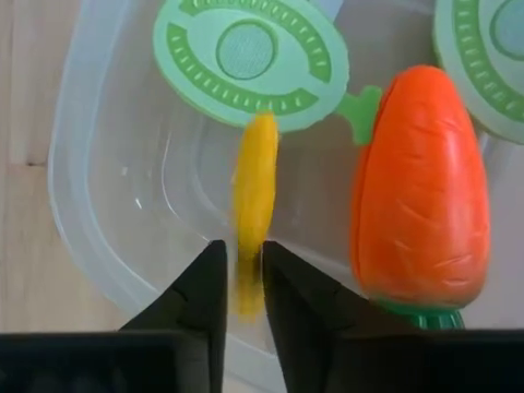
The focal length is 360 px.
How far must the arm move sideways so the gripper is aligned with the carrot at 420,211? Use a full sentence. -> Measured sideways from the fingers, the position of the carrot at 420,211 is 4.5 cm right.
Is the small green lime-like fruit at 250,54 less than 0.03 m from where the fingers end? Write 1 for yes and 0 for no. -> 0
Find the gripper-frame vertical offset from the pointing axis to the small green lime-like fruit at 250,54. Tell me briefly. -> Go 5.8 cm up.
